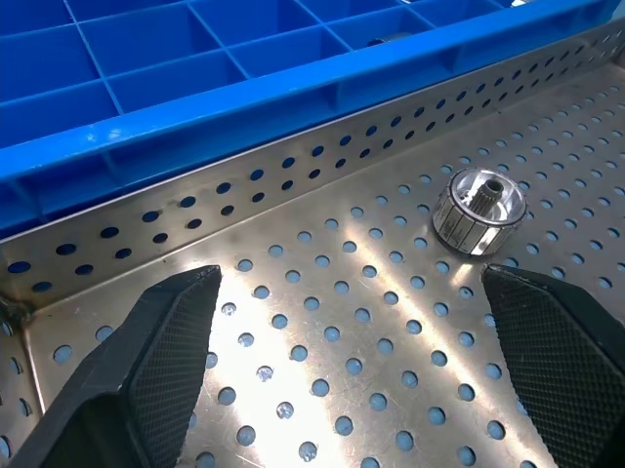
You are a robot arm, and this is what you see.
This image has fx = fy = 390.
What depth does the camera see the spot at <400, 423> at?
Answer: 14.8 centimeters, roughly.
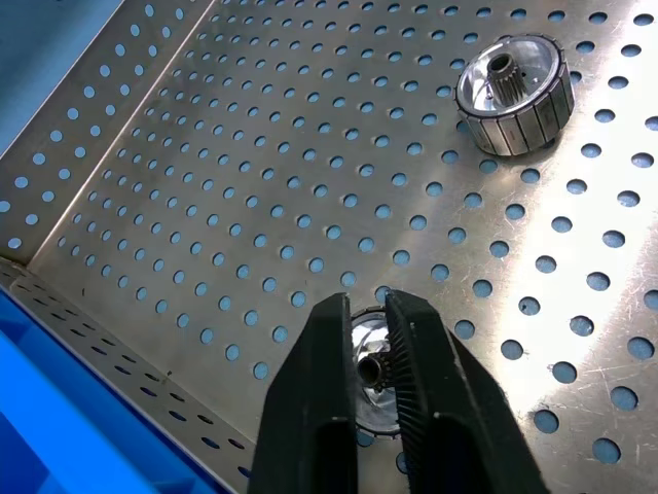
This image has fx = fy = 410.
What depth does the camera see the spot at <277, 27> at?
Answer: 23.5 centimeters, roughly.
